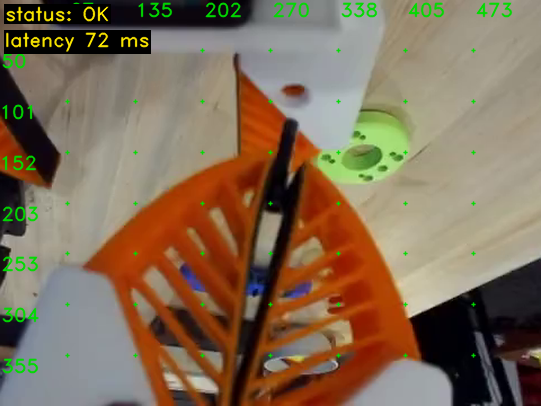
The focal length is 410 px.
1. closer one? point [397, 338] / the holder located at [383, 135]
Point [397, 338] is nearer.
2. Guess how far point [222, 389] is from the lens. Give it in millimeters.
Looks like 102 millimeters.
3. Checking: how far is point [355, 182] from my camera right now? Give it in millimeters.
433 millimeters.
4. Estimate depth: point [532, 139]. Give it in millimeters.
I'd estimate 416 millimeters.
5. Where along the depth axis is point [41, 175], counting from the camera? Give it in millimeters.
Around 181 millimeters.
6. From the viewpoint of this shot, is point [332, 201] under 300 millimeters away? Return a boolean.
true
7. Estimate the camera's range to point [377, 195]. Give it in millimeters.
Point [377, 195] sits about 489 millimeters away.
